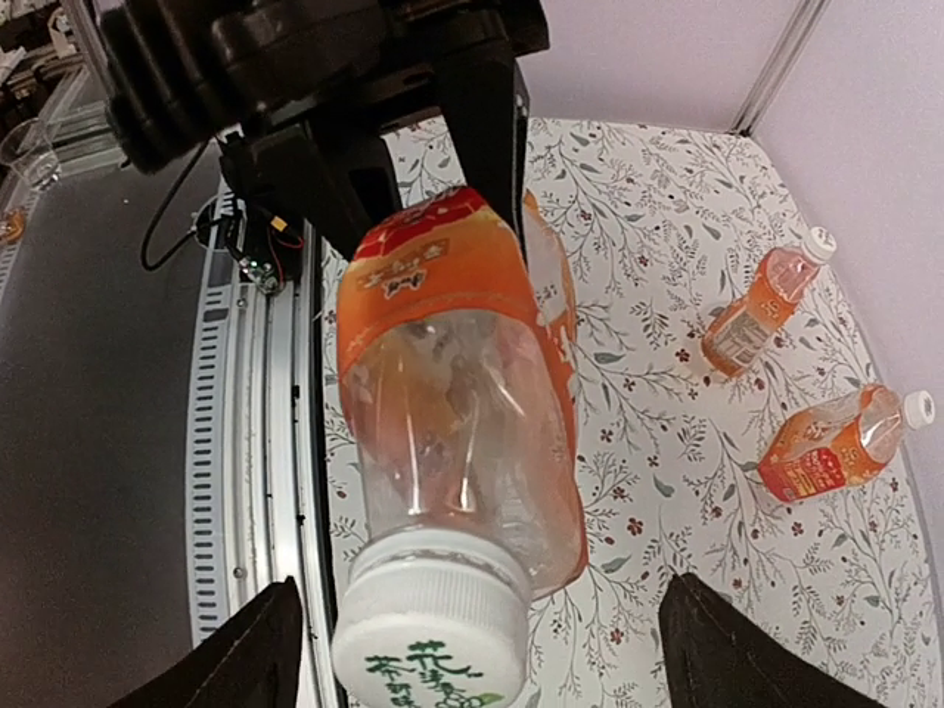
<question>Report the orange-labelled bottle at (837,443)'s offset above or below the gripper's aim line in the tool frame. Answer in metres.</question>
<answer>down by 0.134 m</answer>
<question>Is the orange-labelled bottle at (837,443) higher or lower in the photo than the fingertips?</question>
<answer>higher</answer>
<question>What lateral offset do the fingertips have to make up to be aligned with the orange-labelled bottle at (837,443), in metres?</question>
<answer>right by 0.312 m</answer>
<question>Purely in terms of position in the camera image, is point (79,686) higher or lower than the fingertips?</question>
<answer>lower</answer>
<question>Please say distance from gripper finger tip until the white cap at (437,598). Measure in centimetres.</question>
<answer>about 4.0 cm</answer>
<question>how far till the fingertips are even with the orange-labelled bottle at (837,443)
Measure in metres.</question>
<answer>about 0.220 m</answer>
